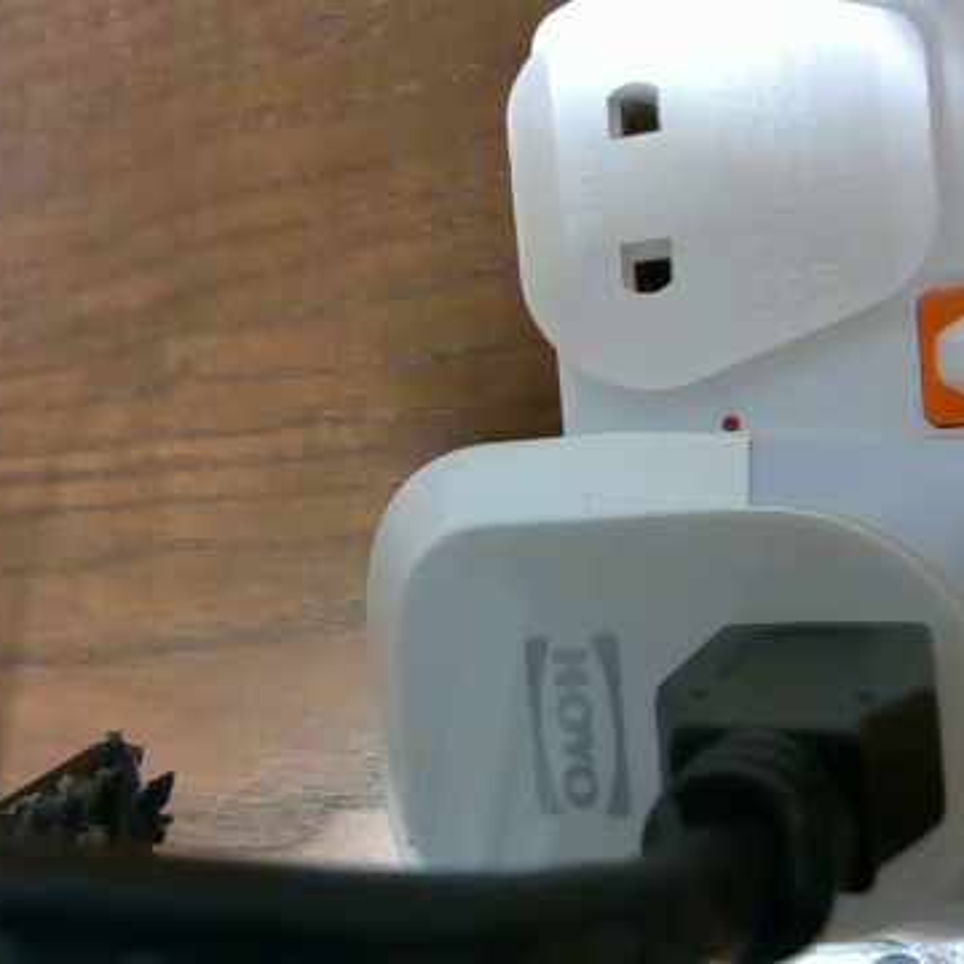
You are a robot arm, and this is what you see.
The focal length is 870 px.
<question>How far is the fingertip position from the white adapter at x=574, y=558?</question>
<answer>approximately 33 mm</answer>
